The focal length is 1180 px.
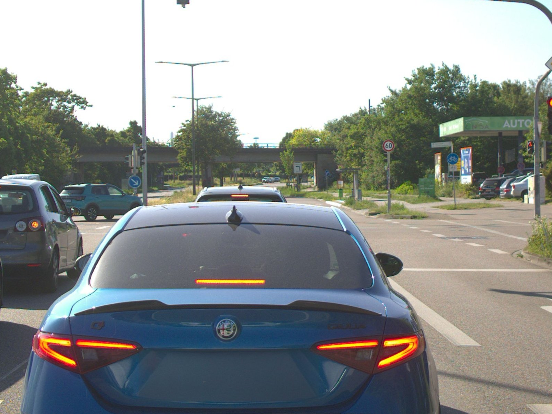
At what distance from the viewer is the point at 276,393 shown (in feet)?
15.0

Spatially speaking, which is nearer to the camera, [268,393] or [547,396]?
[268,393]

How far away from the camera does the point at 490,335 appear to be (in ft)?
39.7

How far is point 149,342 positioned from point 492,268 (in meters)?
17.6

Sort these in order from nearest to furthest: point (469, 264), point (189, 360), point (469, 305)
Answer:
1. point (189, 360)
2. point (469, 305)
3. point (469, 264)

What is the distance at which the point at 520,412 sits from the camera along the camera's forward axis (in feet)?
26.3

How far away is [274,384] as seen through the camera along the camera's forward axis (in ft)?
14.9

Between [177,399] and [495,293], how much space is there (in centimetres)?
1276

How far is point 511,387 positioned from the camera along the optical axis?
9032mm

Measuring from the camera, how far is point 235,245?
16.9 ft

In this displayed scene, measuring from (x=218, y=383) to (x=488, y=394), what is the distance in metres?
4.63

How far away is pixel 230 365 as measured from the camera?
460cm

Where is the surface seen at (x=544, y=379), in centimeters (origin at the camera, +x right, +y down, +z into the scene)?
(215, 137, 945)

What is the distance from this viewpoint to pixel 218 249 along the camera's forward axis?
505 centimetres

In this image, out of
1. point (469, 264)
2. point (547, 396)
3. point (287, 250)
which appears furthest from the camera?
point (469, 264)

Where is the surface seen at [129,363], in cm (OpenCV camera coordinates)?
(-56, 59, 452)

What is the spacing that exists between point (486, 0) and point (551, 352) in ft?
48.5

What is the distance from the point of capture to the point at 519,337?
12002 millimetres

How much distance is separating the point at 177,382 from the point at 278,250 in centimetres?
93

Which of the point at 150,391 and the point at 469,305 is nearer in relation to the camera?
the point at 150,391

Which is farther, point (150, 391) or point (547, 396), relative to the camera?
point (547, 396)

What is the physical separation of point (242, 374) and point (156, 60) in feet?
190

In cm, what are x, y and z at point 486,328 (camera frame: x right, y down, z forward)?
(226, 130, 1265)
